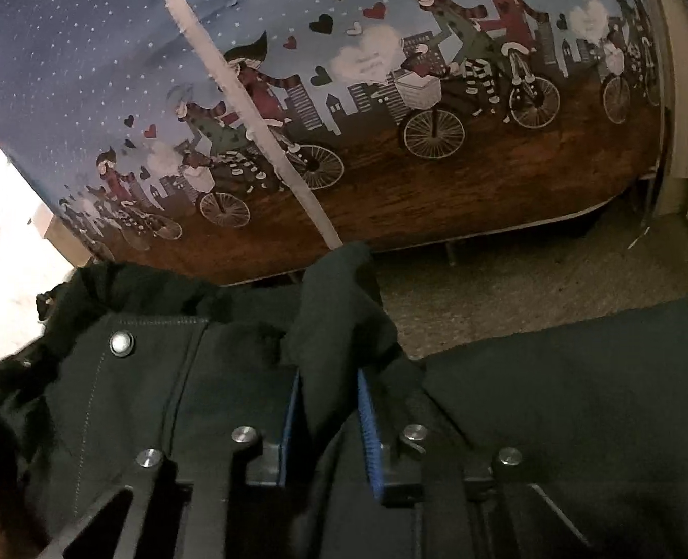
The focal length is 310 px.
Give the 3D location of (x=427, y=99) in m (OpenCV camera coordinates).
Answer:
(0.113, -0.238, 0.355)

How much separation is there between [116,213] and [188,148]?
12.01 inches

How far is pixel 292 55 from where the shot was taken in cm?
31.8

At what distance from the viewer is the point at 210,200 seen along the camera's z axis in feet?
1.654

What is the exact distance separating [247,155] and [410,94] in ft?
0.831

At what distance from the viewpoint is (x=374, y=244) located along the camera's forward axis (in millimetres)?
555

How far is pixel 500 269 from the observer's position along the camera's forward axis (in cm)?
58.6

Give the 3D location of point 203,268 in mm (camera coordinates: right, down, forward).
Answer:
(-315, -28, 656)

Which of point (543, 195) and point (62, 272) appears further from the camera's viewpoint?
point (62, 272)

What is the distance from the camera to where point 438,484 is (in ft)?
0.195

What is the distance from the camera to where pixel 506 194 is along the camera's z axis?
0.450 meters

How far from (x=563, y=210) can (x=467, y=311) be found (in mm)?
275

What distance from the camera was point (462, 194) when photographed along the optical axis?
46.1cm

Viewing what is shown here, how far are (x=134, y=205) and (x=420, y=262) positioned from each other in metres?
0.644

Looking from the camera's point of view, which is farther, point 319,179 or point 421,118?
point 319,179

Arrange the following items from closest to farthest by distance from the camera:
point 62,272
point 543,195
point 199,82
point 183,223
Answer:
point 199,82
point 543,195
point 183,223
point 62,272

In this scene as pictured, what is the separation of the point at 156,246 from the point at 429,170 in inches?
23.58

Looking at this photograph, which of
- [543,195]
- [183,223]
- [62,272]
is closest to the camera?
[543,195]

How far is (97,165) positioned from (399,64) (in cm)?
57.5

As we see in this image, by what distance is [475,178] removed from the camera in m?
0.438

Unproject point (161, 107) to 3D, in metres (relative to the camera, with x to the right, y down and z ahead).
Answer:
(-0.273, -0.269, 0.364)

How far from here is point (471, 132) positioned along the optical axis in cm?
38.3

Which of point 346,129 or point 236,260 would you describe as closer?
point 346,129
